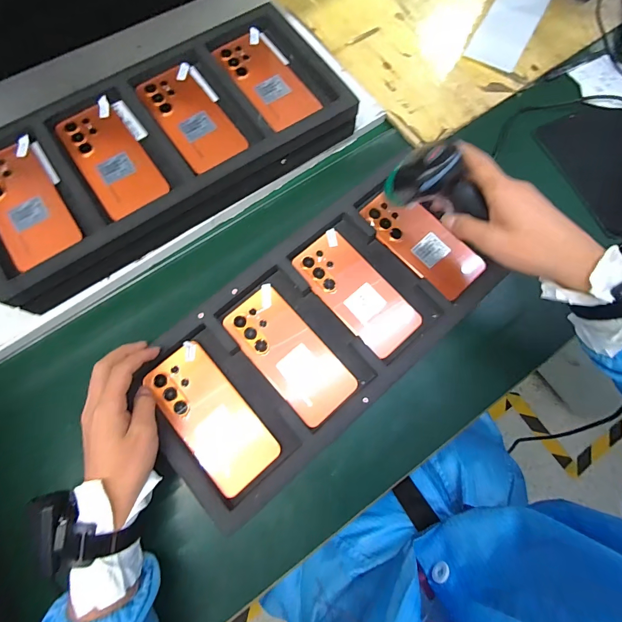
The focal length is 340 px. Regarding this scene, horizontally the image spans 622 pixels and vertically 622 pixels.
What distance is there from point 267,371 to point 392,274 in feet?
0.663

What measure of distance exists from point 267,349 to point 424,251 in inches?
9.51

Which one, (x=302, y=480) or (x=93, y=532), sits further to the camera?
(x=302, y=480)

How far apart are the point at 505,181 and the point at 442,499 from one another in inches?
15.91

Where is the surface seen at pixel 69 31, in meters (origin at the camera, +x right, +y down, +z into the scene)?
(-0.366, -0.424, 0.522)

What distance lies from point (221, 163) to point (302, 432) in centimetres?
33.6

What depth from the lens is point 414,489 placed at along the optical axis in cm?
47.6

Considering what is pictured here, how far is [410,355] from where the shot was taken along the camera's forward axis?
1.367 ft

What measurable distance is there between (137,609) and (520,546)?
1.165ft

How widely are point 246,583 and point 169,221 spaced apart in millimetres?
425

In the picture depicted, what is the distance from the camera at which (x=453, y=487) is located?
47.1 centimetres

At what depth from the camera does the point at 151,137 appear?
1.455 feet

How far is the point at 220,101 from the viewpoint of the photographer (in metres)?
0.464

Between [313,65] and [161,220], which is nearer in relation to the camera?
[161,220]

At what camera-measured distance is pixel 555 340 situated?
1.442ft

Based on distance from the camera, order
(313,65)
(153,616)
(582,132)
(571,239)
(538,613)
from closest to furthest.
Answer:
(538,613) < (571,239) < (153,616) < (313,65) < (582,132)

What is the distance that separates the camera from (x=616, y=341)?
1.041ft

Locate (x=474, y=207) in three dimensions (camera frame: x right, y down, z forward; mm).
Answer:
(167, -106, 352)

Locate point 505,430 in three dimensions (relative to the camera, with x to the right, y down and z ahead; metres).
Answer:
(0.623, 0.383, 1.103)

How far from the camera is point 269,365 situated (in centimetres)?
41.2

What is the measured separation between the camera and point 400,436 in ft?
1.345

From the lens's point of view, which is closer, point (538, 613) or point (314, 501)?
point (538, 613)

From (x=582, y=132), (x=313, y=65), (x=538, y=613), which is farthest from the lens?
(x=582, y=132)
